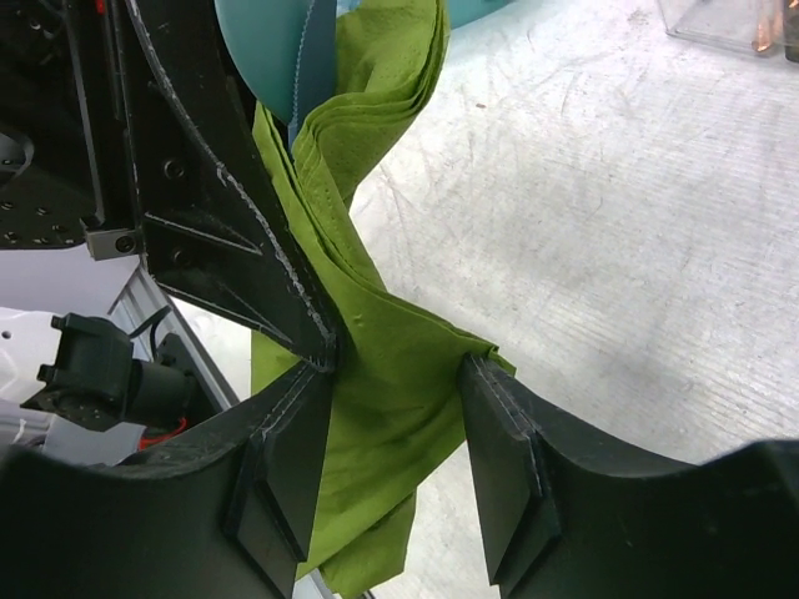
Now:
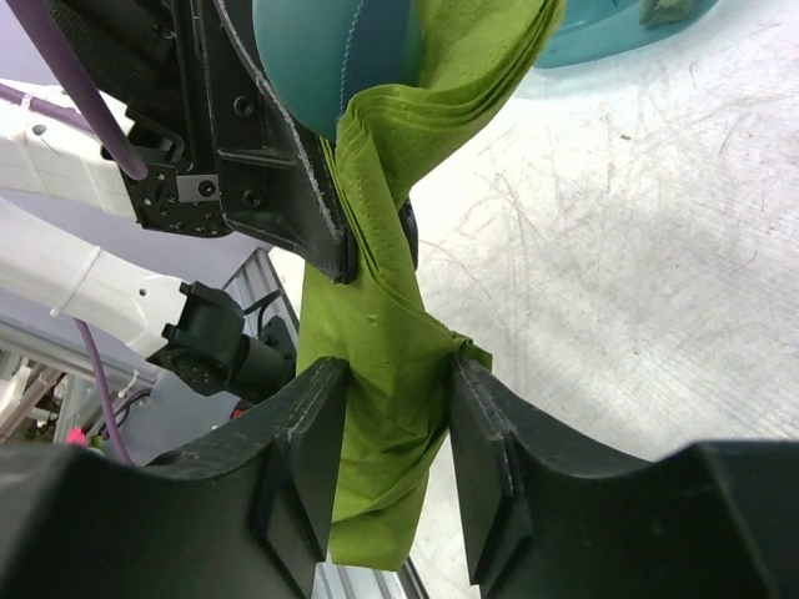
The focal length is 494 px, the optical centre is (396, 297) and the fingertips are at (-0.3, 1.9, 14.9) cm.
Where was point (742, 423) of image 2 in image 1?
[608, 356]
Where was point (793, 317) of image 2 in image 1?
[637, 253]
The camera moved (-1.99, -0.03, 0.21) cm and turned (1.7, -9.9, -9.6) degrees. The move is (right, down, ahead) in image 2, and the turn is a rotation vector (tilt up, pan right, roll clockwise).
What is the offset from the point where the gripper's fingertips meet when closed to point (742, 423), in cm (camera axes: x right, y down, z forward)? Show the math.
In image 1: (608, 356)
Lens distortion: small, but the point shifts too little to triangulate reliably
Depth by eye ~ 25.6 cm
Right of the camera ~ 18.2 cm
Down from the camera ~ 6.6 cm
Offset = (right, down, depth) - fingertips = (18.2, 6.6, 25.6) - (-0.3, 1.9, 14.9) = (18.5, 4.7, 10.7) cm
Between the fingers? no
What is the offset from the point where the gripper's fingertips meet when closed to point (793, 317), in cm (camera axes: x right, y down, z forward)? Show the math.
In image 1: (637, 253)
Lens distortion: small, but the point shifts too little to triangulate reliably
Depth by eye ~ 26.5 cm
Right of the camera ~ 21.6 cm
Down from the camera ~ 1.1 cm
Offset = (right, down, depth) - fingertips = (21.6, 1.1, 26.5) - (-0.3, 1.9, 14.9) = (21.9, -0.8, 11.6) cm
Between the fingers? no
